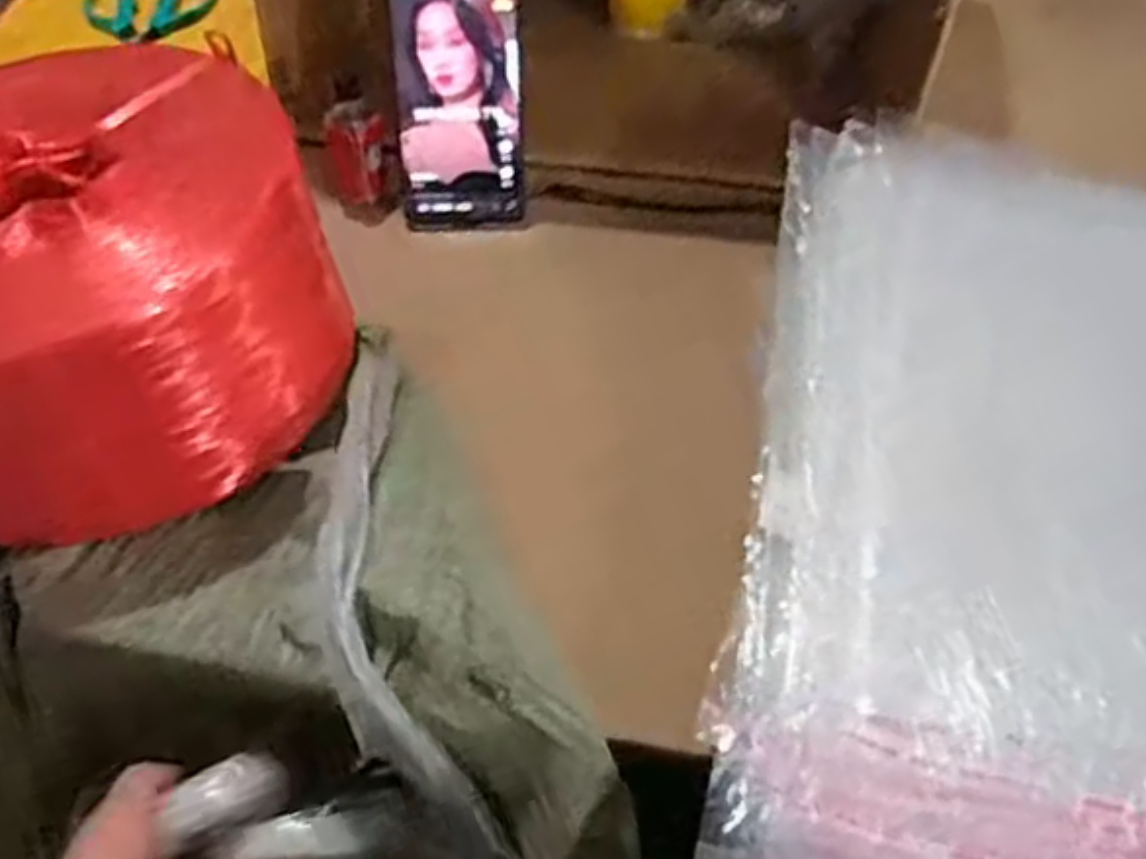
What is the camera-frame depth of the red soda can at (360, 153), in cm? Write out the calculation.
Edge pixels: (351, 99), (374, 224)
Physical size across the line of sight ≈ 7.9 cm
Size in pixels = sqrt((374 - 351)^2 + (224 - 99)^2) = 127 px
Focal length ≈ 1140 px
Depth = focal length * physical size / size in pixels = 1140 * 7.9 / 127 = 70.9 cm
